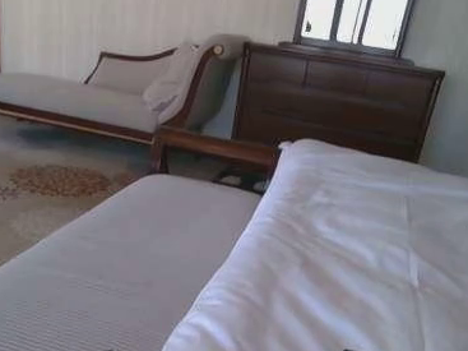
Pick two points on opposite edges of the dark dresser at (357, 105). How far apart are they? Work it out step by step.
Physical span ≈ 111.5 cm
Edge pixels: (240, 89), (430, 115)
Apparent span = √((430 - 240)² + (115 - 89)²) = 192 px
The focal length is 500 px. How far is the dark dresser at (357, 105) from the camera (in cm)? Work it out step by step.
Depth = focal length × physical span / apparent span = 500 × 111.5 / 192 = 290.4 cm
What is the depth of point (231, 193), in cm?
167.4
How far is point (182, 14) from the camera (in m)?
3.502
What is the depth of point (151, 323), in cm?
92.1
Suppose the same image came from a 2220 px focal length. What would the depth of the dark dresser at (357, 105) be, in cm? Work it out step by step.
Depth = focal length × physical span / apparent span = 2220 × 111.5 / 192 = 1289.2 cm
